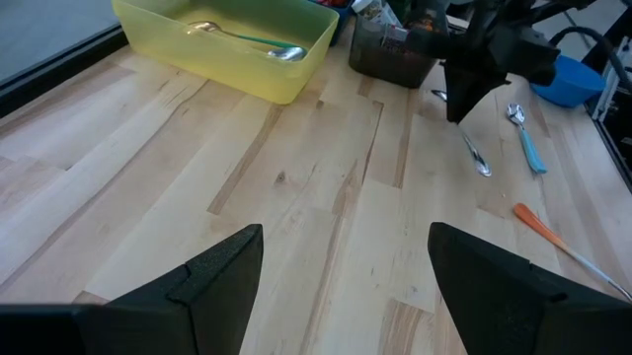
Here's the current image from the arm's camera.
**Question:** Are my fingertips within 90 centimeters of the blue handle located at (536,164)? True or false?
**Answer:** True

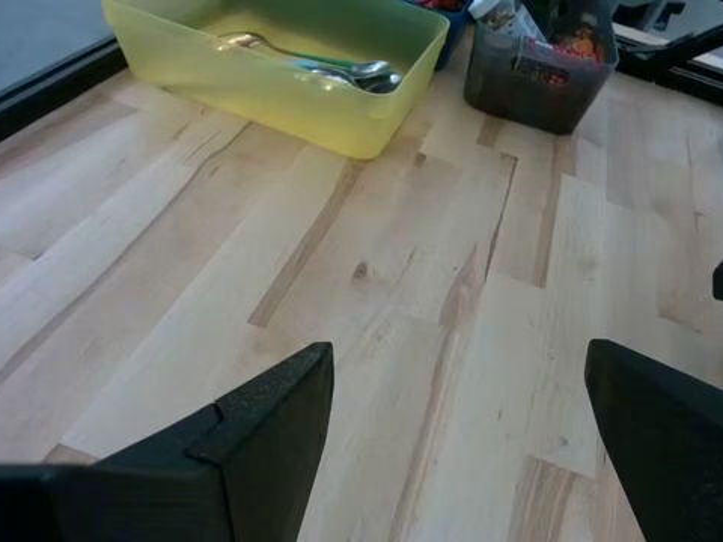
**Question:** Are my fingertips within 76 centimeters of the yellow bin located at (241,80)? True or false?
**Answer:** True

